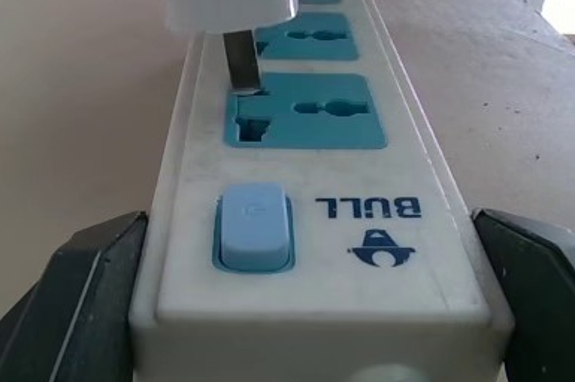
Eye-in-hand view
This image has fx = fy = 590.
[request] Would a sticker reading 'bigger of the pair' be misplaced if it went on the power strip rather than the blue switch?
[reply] no
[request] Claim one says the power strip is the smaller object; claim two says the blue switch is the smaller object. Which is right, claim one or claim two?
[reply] claim two
